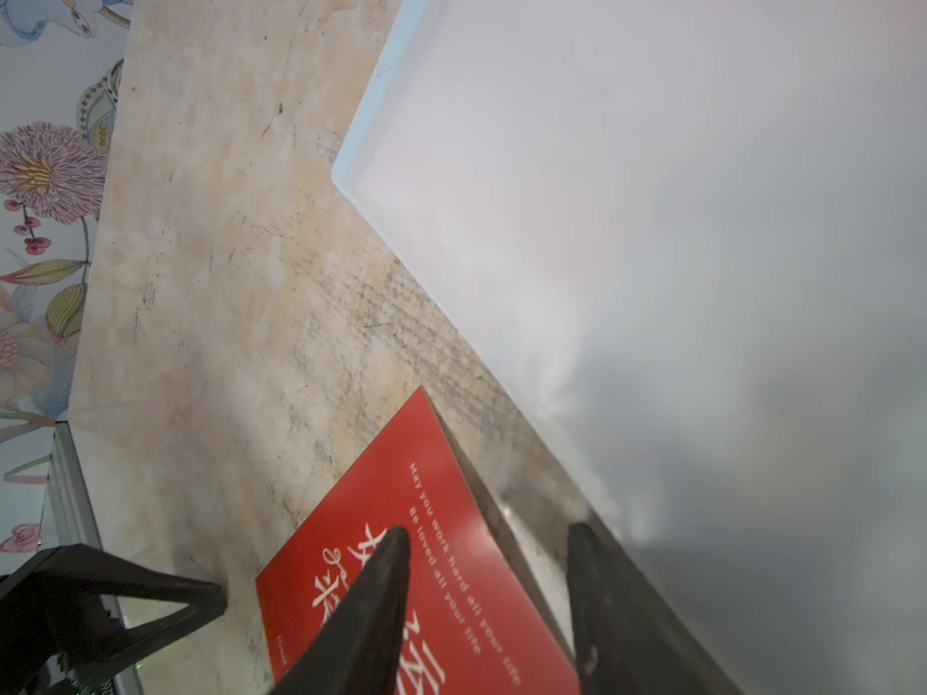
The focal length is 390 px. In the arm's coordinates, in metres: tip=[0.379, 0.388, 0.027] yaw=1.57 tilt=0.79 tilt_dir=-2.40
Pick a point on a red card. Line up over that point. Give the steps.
Red card: at (479, 643)
Where the gripper would land: (518, 535)
Offset right in the picture ≈ -0.014 m
Offset up in the picture ≈ -0.031 m
Picture right, in the arm's axes = (cos(yaw), sin(yaw)) = (cos(1.57), sin(1.57)) = (0.001, 1.000)
Picture up, in the arm's axes = (-sin(yaw), cos(yaw)) = (-1.000, 0.001)
Move = offset right × picture right + offset up × picture up = -0.014 × (0.001, 1.000) + (-0.031) × (-1.000, 0.001) = (0.031, -0.014) m
Goal = tip + move = (0.379, 0.388) + (0.031, -0.014) = (0.410, 0.374) m
Distance to move = √(0.031² + (-0.014)²) = 0.034 m
Lined up before the move (within 0.02 m)? 0.034 ≥ 0.02, so no
